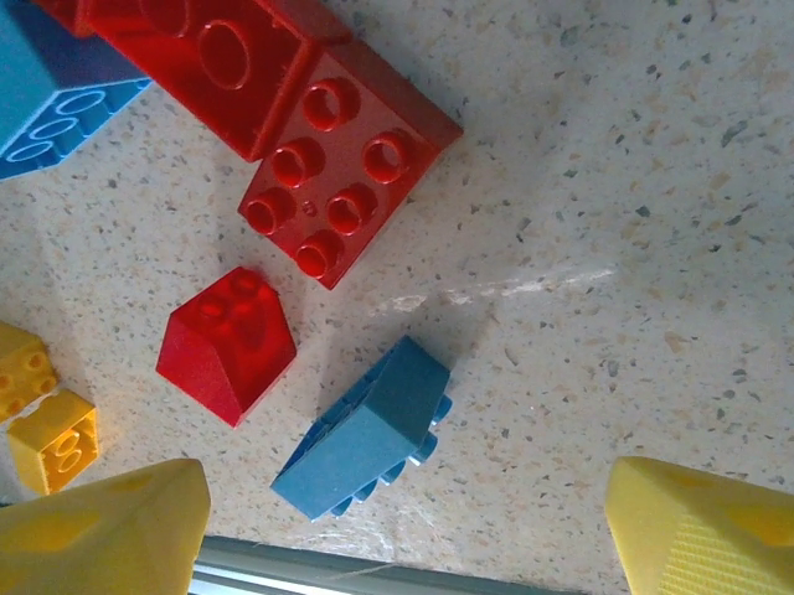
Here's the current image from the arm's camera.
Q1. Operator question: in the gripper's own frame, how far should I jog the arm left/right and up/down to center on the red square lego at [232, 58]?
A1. left: 0.036 m and up: 0.073 m

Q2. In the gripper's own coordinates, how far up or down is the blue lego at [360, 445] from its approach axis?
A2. down: 0.021 m

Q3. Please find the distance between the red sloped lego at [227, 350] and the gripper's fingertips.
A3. 0.072 m

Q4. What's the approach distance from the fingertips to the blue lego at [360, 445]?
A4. 0.033 m

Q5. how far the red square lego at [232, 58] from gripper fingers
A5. 0.093 m

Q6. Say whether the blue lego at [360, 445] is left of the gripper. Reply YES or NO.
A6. YES

